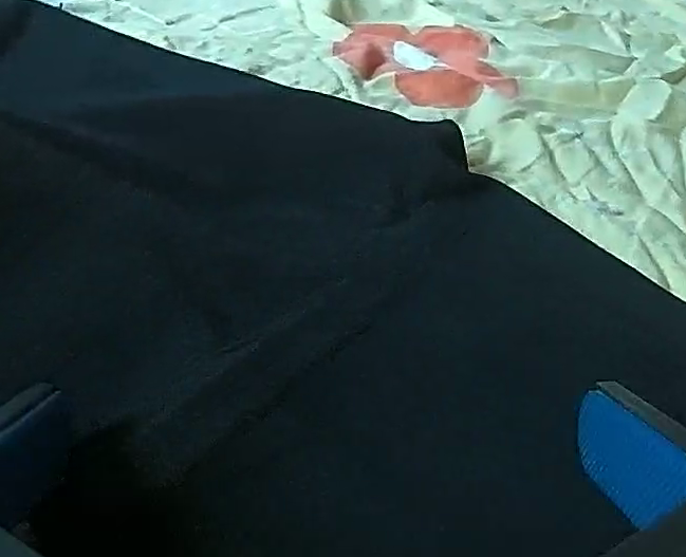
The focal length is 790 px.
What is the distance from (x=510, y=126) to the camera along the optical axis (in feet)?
1.06

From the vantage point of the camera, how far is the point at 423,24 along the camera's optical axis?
402mm

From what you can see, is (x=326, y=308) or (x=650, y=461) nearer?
(x=650, y=461)

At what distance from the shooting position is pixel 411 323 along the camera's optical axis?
204 millimetres

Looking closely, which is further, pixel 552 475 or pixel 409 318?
pixel 409 318

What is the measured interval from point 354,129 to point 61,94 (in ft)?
0.34

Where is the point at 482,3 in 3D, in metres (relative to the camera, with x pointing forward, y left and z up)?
(0.475, -0.089, 0.172)

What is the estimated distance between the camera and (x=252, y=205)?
9.08 inches

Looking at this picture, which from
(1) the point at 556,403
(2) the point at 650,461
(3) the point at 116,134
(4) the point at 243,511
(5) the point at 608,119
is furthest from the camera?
(5) the point at 608,119

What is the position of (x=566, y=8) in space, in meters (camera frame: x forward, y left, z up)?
(0.503, -0.153, 0.181)

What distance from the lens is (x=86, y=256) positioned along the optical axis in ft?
0.66

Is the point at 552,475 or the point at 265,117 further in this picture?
the point at 265,117

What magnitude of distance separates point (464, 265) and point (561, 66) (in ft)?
0.69

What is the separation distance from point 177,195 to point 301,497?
0.353ft

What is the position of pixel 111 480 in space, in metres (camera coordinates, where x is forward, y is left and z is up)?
(0.154, 0.047, -0.042)

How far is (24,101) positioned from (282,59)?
0.13 meters

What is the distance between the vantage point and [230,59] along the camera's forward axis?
1.086 feet

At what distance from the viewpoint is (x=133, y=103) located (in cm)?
26.4

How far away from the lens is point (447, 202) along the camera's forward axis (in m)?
0.25

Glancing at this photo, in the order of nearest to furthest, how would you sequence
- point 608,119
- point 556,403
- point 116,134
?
1. point 556,403
2. point 116,134
3. point 608,119

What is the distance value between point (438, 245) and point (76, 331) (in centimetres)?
10.7

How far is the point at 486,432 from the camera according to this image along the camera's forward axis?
0.588 feet

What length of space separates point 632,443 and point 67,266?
145mm
